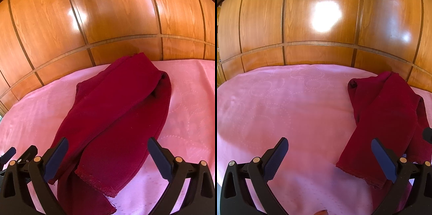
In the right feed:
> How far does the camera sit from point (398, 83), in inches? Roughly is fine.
The depth is 12 in.
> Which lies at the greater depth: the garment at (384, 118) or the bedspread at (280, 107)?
Looks like the bedspread.
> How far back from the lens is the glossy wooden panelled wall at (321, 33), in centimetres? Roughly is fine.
39 cm from the camera.
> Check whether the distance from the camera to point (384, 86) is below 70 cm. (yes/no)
yes
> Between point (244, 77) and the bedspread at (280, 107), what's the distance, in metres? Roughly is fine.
That's roughly 0.42 m.
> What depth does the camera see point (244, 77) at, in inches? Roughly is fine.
The camera is 17 in from point (244, 77).
